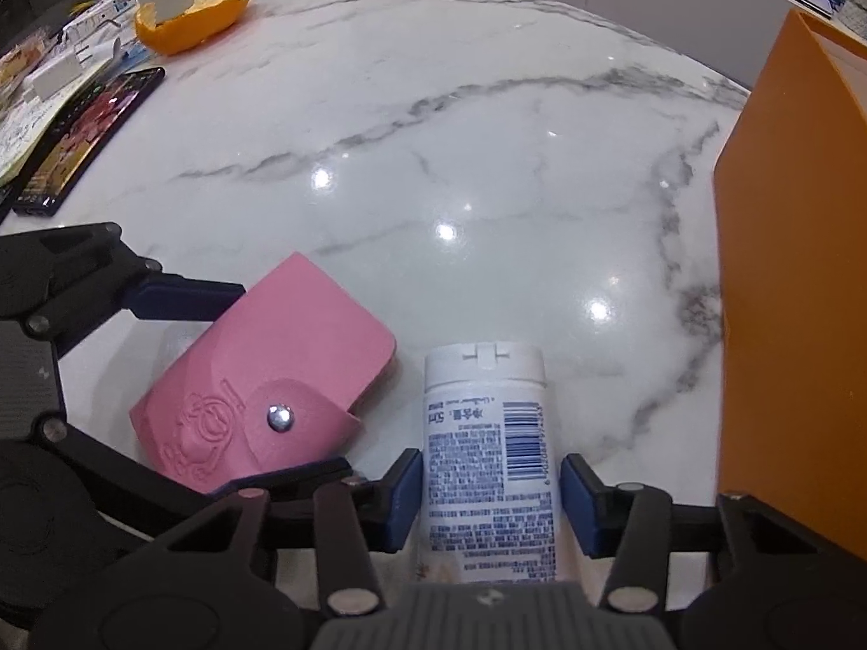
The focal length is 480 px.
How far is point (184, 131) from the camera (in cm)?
25.6
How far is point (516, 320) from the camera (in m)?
0.191
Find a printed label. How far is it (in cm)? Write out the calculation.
Position in the image: (487, 456)
Opposite edges: (426, 485), (553, 487)
Span in the image = √((553 - 426)² + (487 - 485)²) = 127 px
Actual span ≈ 3.4 cm
Distance from the camera = focal length × actual span / span in the image = 480 × 3.4 / 127 = 12.9 cm
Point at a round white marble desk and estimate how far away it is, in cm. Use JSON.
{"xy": [478, 132], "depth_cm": 24.3}
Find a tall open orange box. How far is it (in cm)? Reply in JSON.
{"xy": [840, 329], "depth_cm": 10.9}
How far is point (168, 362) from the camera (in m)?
0.178
